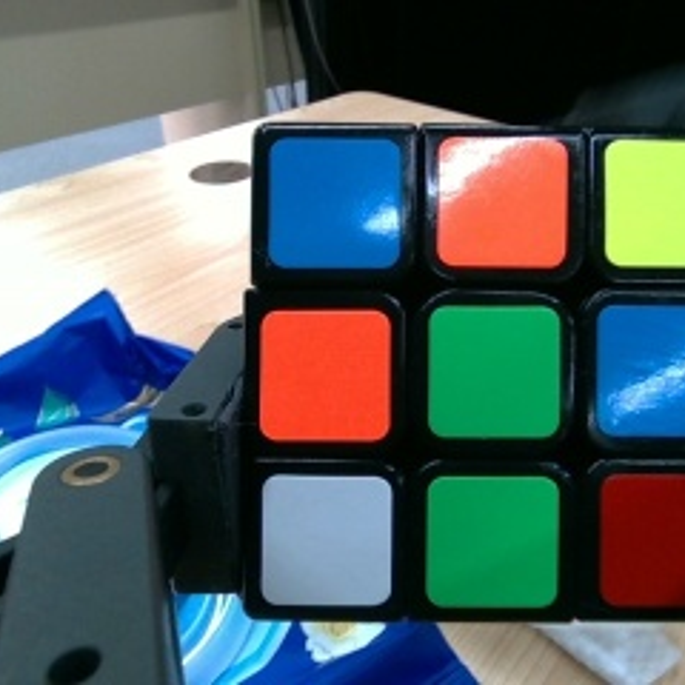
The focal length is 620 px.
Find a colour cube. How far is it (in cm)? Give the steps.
Location: (489, 449)
Edges: (488, 616), (492, 125)
Apparent span = √((492 − 488)² + (616 − 125)²) = 491 px
Real span ≈ 6.1 cm
Depth = focal length × real span / apparent span = 620 × 6.1 / 491 = 7.7 cm
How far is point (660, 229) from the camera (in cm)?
7.7
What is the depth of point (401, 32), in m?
1.241
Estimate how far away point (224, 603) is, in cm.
16.9
